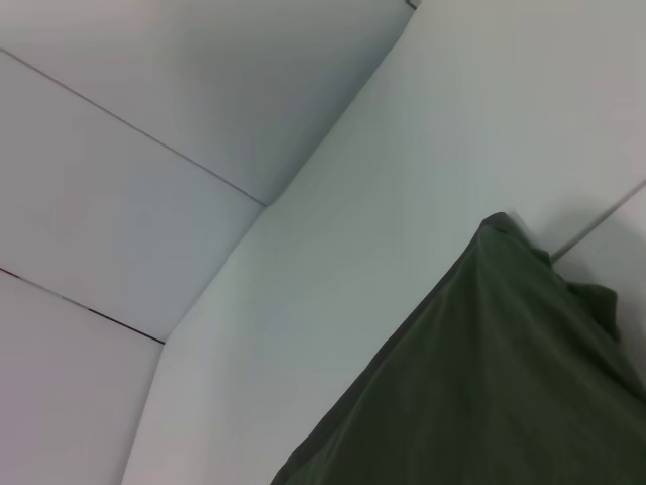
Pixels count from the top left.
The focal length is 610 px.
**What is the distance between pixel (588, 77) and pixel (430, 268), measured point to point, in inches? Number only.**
6.9

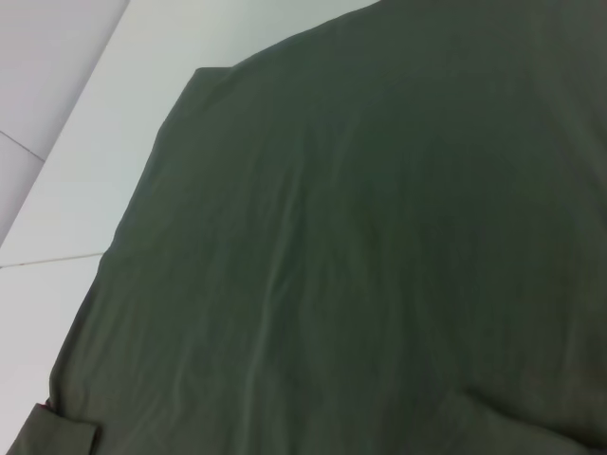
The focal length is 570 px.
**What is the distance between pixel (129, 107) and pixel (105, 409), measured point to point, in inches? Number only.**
18.0

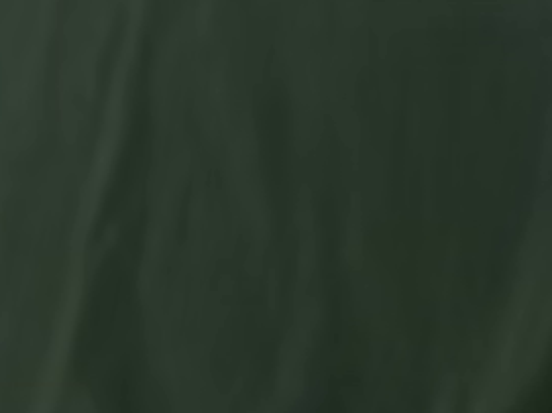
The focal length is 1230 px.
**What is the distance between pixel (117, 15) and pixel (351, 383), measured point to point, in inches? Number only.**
9.9

